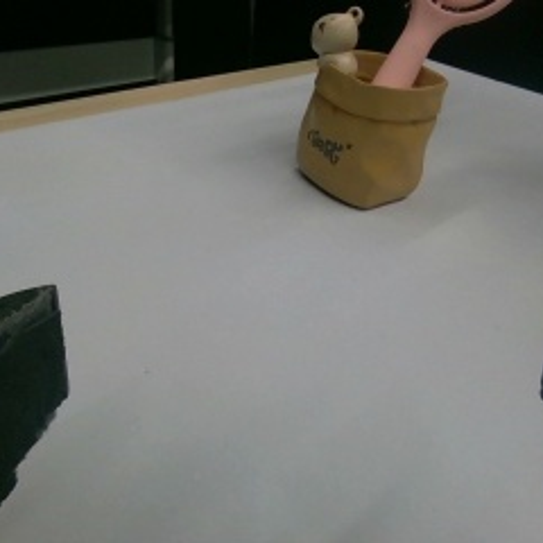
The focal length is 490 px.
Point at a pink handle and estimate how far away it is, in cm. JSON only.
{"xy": [415, 46], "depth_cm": 28.8}
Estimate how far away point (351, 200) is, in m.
0.309
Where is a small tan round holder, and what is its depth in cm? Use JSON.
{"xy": [367, 123], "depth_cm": 27.9}
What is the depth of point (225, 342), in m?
0.211
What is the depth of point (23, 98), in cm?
161.2
